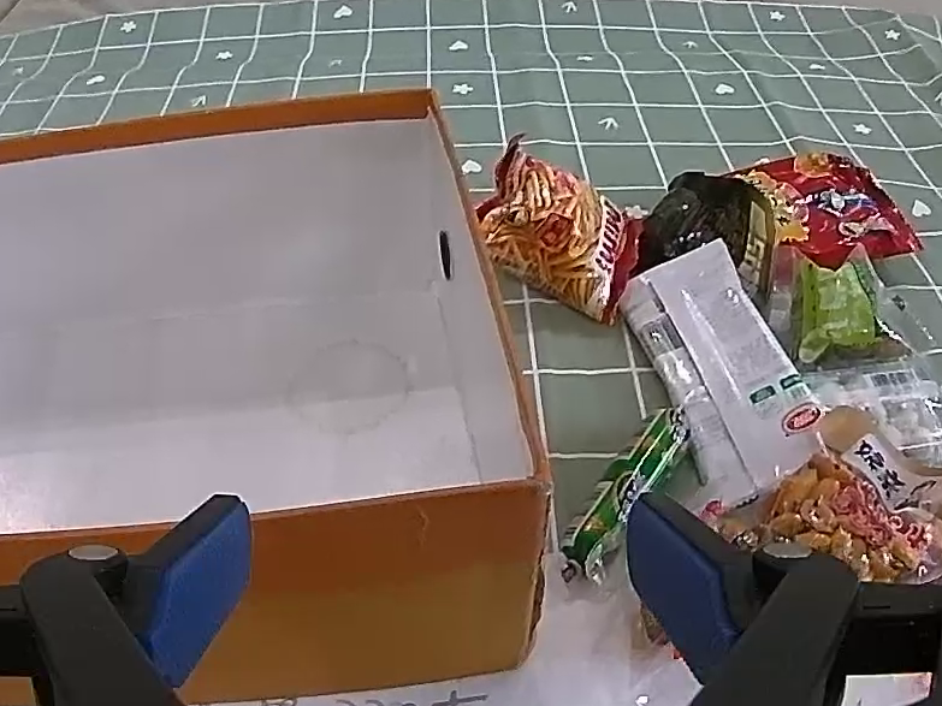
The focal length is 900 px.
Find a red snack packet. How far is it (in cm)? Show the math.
Position in the image: (550, 230)
Edges: (495, 192), (631, 275)
Size in pixels = √((631 − 495)² + (275 − 192)²) = 159 px
Real size ≈ 8.1 cm
Distance = focal length × real size / size in pixels = 900 × 8.1 / 159 = 45.8 cm
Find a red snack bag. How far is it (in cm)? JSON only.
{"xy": [843, 214], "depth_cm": 46.3}
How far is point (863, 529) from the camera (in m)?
0.309
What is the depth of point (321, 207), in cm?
41.4
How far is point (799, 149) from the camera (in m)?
0.558
